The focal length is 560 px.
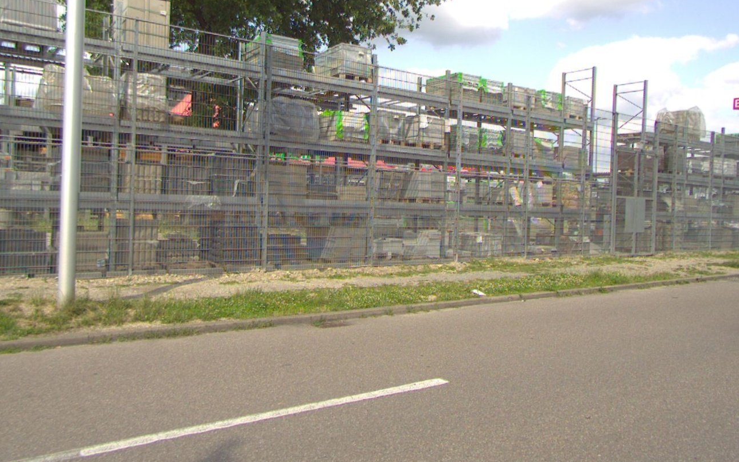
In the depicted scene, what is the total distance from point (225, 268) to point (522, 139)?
864 centimetres

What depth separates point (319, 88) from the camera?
12.7 metres

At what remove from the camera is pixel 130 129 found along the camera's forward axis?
8.83m

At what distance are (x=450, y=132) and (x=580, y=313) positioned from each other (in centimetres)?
678

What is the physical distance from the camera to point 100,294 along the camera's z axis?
7037 millimetres

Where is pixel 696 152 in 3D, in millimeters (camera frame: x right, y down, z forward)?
(12289, -2862, 22536)

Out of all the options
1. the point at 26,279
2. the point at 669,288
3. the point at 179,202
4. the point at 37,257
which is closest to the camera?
the point at 26,279

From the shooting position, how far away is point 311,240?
12830mm

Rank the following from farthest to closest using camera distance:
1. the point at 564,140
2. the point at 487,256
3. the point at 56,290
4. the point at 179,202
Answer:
the point at 564,140, the point at 487,256, the point at 179,202, the point at 56,290

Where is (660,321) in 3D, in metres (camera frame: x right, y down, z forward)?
(3.87, 1.14, 8.05)

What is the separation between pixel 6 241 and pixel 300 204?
5341mm

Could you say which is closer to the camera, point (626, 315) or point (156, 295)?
point (156, 295)

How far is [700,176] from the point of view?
20.9 metres

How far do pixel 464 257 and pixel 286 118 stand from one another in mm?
5530

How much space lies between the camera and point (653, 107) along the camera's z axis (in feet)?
72.8

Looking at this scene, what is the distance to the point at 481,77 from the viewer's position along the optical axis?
14.8 m

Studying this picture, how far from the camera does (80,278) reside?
850cm

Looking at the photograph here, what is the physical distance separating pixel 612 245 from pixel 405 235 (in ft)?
22.8

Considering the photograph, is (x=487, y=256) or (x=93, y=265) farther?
(x=487, y=256)

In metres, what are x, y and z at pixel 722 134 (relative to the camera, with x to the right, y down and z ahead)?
(14.19, -3.80, 24.22)

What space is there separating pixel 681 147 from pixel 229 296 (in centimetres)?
1777

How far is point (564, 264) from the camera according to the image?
1391 centimetres

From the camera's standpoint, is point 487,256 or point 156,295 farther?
point 487,256
